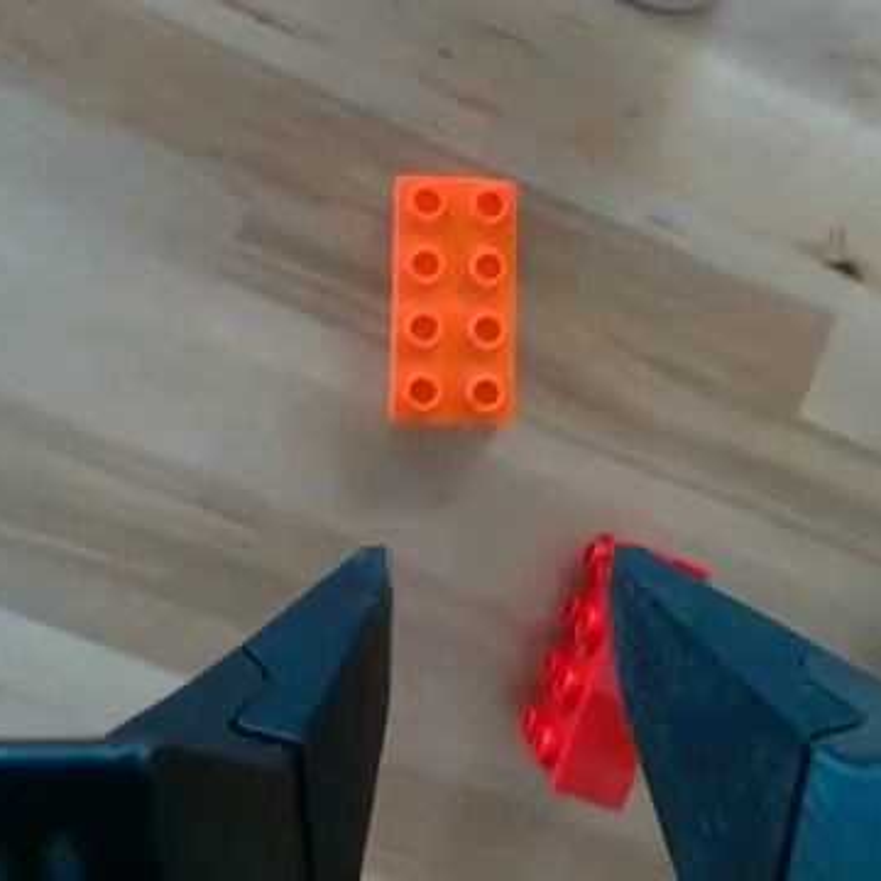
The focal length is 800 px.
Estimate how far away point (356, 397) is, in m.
0.225
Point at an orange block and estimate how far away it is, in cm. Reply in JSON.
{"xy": [453, 223], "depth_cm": 20.6}
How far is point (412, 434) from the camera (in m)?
0.227
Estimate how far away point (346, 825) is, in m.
0.078
